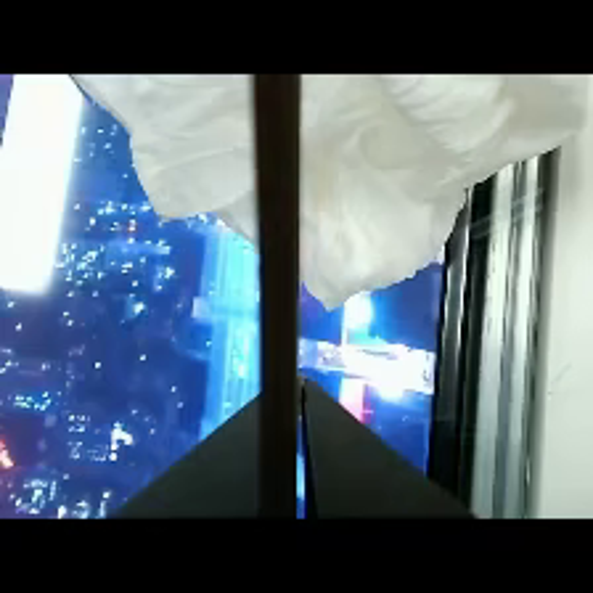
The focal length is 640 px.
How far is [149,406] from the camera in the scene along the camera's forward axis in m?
0.42

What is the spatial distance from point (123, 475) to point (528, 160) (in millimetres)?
353

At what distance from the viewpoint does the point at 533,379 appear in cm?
43.5

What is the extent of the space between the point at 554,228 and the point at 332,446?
1.205 feet

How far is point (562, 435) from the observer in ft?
1.42

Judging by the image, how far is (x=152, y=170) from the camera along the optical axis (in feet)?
1.42

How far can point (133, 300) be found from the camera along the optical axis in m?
0.43

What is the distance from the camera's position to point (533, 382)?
43.4 cm

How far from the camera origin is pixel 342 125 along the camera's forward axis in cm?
41.3

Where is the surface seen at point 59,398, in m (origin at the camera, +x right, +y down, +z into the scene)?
(-0.142, 0.060, 0.417)

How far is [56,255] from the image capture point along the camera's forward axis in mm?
430

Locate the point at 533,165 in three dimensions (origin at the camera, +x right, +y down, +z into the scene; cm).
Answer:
(18.1, -10.0, 44.9)

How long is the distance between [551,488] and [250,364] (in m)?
0.22

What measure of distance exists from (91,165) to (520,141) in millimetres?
288

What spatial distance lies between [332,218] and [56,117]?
0.20 metres

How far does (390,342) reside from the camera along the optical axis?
1.430 ft

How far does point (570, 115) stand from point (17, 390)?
1.369 feet

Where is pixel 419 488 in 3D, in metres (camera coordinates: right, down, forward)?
(0.027, 0.035, 0.121)
